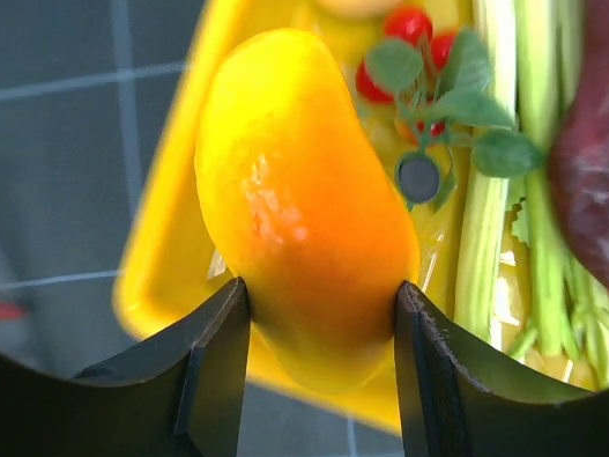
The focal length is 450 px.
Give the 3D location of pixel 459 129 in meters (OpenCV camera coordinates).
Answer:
(0.070, -0.045, 0.201)

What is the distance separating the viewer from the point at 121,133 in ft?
0.809

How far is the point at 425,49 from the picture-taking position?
199 millimetres

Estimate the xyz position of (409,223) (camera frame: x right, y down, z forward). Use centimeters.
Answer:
(3.4, -0.1, 14.3)

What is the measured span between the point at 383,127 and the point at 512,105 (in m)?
0.059

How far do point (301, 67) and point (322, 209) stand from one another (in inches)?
1.65

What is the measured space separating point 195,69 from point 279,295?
100 millimetres

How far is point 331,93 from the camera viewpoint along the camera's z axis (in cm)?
13.2

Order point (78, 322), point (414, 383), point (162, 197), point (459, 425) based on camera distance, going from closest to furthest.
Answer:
point (459, 425)
point (414, 383)
point (162, 197)
point (78, 322)

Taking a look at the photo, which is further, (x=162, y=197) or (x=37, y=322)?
(x=37, y=322)

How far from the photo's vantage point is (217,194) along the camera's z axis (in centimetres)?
12.7

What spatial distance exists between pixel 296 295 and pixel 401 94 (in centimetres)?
11.7

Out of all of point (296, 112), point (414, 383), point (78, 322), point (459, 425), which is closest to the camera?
point (459, 425)

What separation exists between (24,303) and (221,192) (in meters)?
0.188

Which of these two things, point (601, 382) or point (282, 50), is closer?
point (282, 50)

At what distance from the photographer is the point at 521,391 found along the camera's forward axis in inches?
2.35

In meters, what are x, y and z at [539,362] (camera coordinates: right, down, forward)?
(0.112, 0.064, 0.207)

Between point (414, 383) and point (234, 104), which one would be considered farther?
point (234, 104)

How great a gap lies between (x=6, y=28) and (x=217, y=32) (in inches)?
6.15

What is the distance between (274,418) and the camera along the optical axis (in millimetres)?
232

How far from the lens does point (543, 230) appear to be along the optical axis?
19.5 centimetres

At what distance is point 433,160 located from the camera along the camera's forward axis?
0.627ft

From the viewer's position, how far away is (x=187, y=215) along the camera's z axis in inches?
7.40
